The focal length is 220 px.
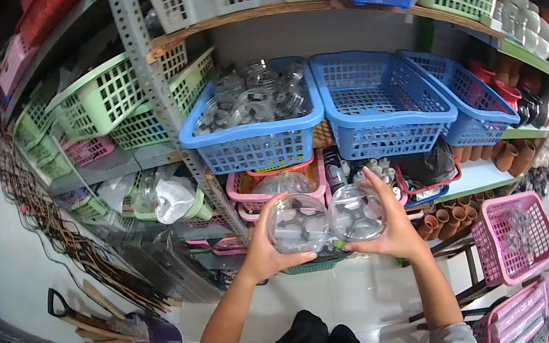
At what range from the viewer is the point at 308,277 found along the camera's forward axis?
50.92 inches

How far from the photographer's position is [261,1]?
0.986 ft

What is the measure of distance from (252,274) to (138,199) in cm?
59.8

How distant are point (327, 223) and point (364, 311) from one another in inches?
46.43

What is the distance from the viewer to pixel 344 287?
1199 mm

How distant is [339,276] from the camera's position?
4.121 feet

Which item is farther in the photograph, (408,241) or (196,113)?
(196,113)

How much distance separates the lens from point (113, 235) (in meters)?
0.875

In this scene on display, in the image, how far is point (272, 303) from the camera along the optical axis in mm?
1216

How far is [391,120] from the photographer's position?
37.5 centimetres

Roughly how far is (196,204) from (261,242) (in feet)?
1.263

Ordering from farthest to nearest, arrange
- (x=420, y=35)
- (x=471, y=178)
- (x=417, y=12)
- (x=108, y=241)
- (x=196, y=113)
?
(x=108, y=241), (x=471, y=178), (x=420, y=35), (x=196, y=113), (x=417, y=12)

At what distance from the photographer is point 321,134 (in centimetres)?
57.9

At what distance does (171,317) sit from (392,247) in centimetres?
159.9

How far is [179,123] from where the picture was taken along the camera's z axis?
472mm

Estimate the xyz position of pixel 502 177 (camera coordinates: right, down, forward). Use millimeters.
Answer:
(1270, 12, 734)

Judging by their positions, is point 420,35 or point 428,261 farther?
point 420,35

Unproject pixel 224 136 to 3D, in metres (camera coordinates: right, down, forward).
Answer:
(-0.102, -0.071, 0.439)

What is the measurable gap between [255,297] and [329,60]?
1.365m

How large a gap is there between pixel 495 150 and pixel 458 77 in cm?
60.0

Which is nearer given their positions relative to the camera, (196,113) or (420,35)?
(196,113)

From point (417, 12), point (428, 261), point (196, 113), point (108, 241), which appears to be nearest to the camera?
point (428, 261)

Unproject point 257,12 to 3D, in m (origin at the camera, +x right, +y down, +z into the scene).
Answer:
(-0.040, -0.279, 0.314)
